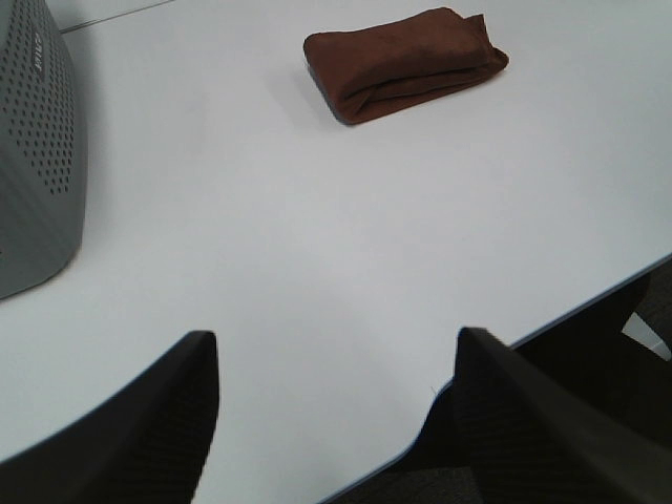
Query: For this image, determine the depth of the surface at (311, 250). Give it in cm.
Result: approximately 43.2 cm
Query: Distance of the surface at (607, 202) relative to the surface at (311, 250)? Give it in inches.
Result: approximately 10.2 in
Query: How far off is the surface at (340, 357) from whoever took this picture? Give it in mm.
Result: approximately 376 mm
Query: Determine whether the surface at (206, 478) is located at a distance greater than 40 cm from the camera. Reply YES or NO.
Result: NO
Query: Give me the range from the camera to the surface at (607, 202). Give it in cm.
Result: approximately 45.1 cm
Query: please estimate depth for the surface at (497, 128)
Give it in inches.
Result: approximately 20.0 in
